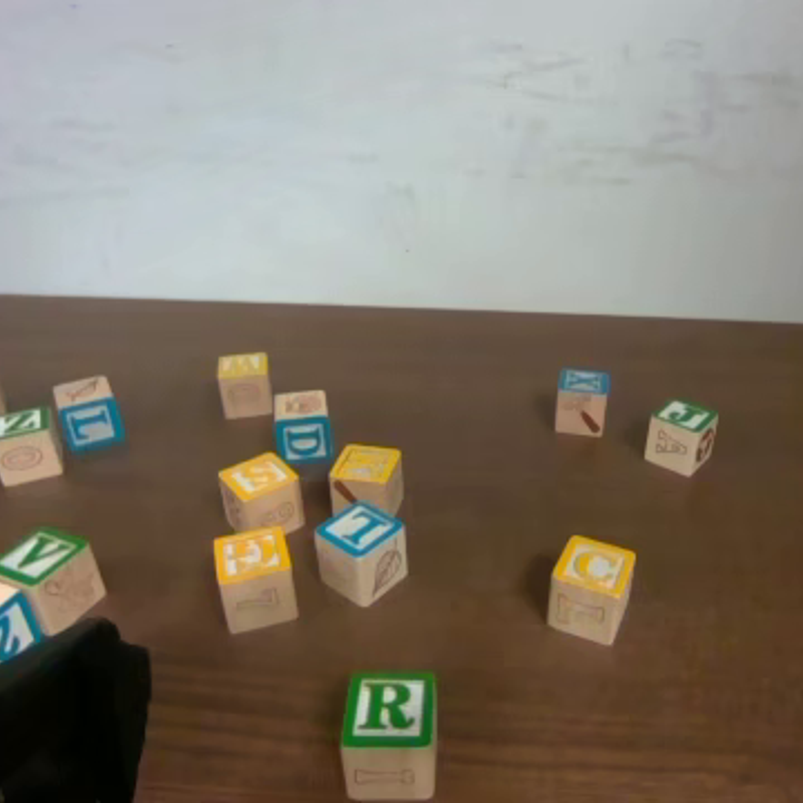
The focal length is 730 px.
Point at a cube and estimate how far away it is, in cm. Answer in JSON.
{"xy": [47, 567], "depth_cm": 30.4}
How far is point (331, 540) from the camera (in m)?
0.320
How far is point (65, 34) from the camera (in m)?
0.534
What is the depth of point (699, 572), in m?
0.353
